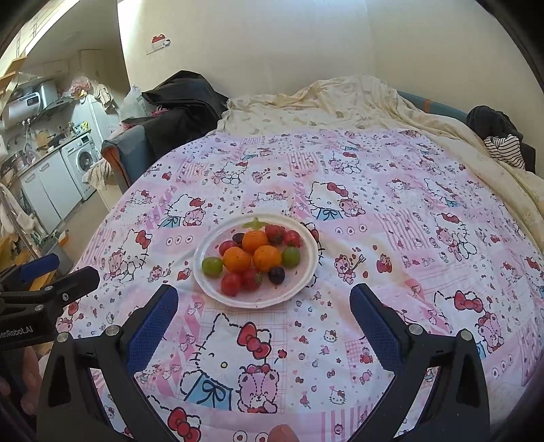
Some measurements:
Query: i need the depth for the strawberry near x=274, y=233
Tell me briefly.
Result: Approximately 35.3 centimeters.
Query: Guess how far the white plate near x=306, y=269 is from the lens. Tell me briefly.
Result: About 30.4 centimeters from the camera.
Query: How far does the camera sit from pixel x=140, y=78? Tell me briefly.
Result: Looks like 116.3 centimeters.
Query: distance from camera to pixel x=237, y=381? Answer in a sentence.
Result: Its depth is about 18.0 centimeters.
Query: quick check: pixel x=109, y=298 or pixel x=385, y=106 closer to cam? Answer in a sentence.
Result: It's pixel x=109, y=298.
